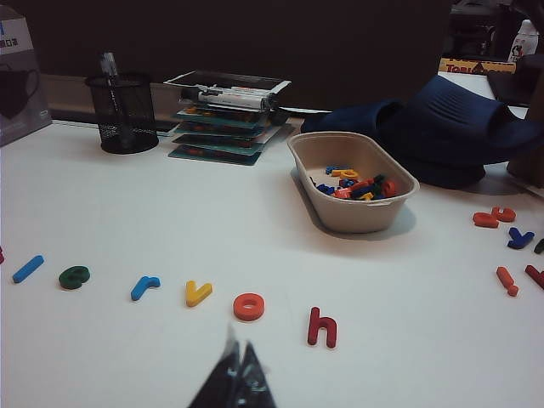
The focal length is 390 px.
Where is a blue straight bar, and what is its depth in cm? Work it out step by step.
Location: (27, 269)
Edge pixels: (13, 281), (42, 256)
Apparent span = √((42 - 13)² + (281 - 256)²) = 38 px
Physical span ≈ 3.2 cm
Depth = focal length × physical span / apparent span = 390 × 3.2 / 38 = 32.8 cm
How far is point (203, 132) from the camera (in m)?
0.573
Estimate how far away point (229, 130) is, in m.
0.574
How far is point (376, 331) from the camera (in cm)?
29.0
